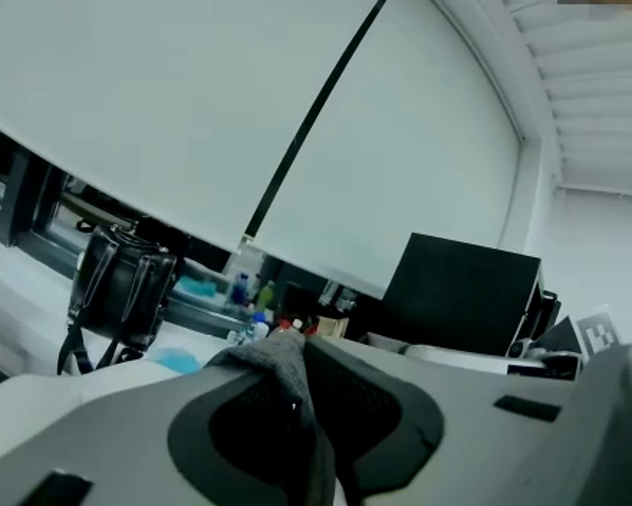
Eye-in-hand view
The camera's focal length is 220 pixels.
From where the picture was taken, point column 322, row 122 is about 0.657 metres away.
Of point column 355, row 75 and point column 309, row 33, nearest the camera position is point column 309, row 33.
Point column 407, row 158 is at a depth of 0.846 metres.
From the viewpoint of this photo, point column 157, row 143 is 0.467 metres away.
